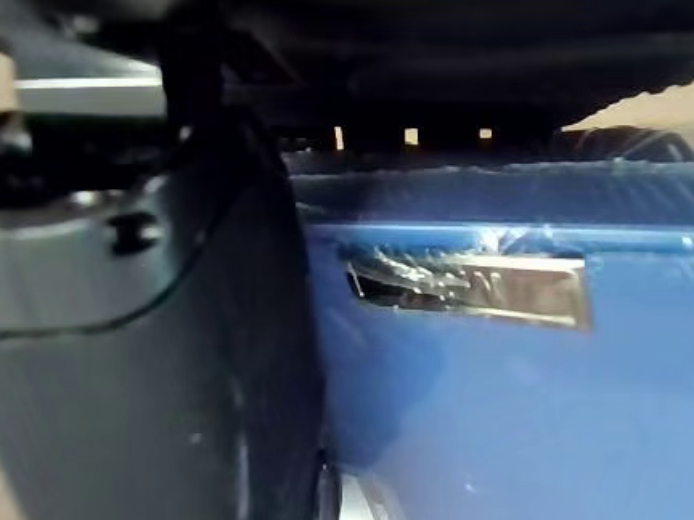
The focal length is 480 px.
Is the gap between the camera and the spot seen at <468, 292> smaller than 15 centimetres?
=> Yep
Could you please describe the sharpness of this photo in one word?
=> Blurry
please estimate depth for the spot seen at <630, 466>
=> 9 centimetres
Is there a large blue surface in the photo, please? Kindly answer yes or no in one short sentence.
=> Yes, there is a large blue surface in the photo.
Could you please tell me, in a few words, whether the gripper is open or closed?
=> Can't tell from this view
